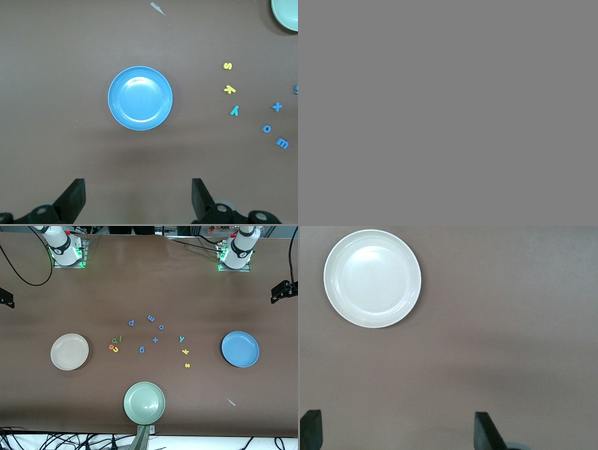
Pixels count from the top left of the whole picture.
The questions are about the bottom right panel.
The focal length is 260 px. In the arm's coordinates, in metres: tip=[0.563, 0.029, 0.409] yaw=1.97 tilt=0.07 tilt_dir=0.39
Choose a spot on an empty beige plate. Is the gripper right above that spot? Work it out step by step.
Empty beige plate: pixel (372, 277)
Spot straight below the gripper: (410, 315)
Offset right in the picture ~ -0.079 m
Offset up in the picture ~ 0.081 m
Picture right, in the arm's axes = (cos(yaw), sin(yaw)) = (cos(1.97), sin(1.97)) = (-0.389, 0.921)
Picture up, in the arm's axes = (-sin(yaw), cos(yaw)) = (-0.921, -0.389)
Move = offset right * picture right + offset up * picture up = -0.079 * (-0.389, 0.921) + 0.081 * (-0.921, -0.389) = (-0.044, -0.104) m
Goal = tip + move = (0.563, 0.029) + (-0.044, -0.104) = (0.519, -0.075) m
Length of the move = sqrt((-0.044)**2 + (-0.104)**2) = 0.113 m
Lined up (within 0.02 m)? 0.113 >= 0.02, so no
